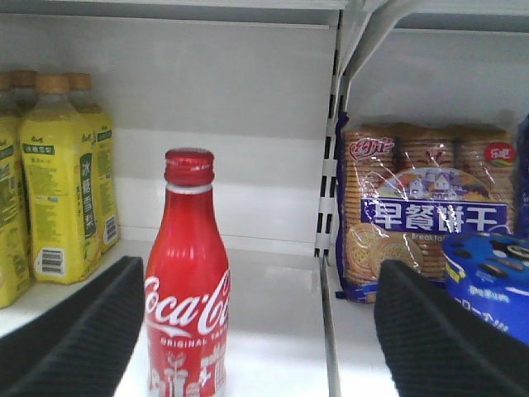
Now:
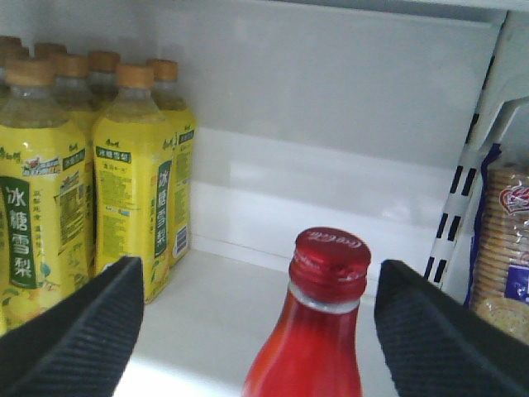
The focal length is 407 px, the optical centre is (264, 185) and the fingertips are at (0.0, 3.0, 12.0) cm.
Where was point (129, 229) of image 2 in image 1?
[59, 213]
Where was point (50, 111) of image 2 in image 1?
out of view
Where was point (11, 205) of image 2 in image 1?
out of view
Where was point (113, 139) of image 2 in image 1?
[37, 136]
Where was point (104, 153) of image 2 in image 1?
[30, 149]
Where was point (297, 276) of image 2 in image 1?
[169, 175]
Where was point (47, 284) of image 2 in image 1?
out of view
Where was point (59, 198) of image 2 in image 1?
out of view
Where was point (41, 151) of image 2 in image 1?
out of view
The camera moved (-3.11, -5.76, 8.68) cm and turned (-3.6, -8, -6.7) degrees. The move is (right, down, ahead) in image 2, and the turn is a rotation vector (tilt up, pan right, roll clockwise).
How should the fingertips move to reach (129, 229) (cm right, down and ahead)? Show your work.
Match in image 1: (59, 213)
Lens distortion: small
With the camera's turn undone = (59, 213) rotated by (3.6, 8, 6.7) degrees = (126, 167)
Shift in y = 167 − 229 = -62 px
Pixels from centre = 167 − 185 = -18 px
Depth = (focal length × move down − pixels from centre × move ahead) / shift = (407 × (-5.76) − (-18) × 8.68) / (-62) = (-2344.32 − (-156.24)) / (-62) = -2188.08 / (-62) = 35.3 cm
Right of the camera = (x − centre x) × depth / focal length = (129 − 264) × 35.3 / 407 = -11.7 cm
Down from the camera = (y − centre y) × depth / focal length = (229 − 185) × 35.3 / 407 = 3.8 cm
From the fingertips = (right, down, depth) − fingertips = (-11.7, 3.8, 35.3) − (0.0, 3.0, 12.0) = (-11.7, 0.8, 23.3) cm
Between the fingers? no
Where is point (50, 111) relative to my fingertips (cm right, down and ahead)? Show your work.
Match in image 1: out of view, so can't triangulate
Depth by eye ≈ 30.2 cm
Right of the camera ≈ -15.7 cm
Down from the camera ≈ -5.4 cm
From the fingertips = (right, down, depth) − fingertips = (-15.7, -5.4, 30.2) − (0.0, 3.0, 12.0) = (-15.7, -8.4, 18.2) cm
Between the fingers? no
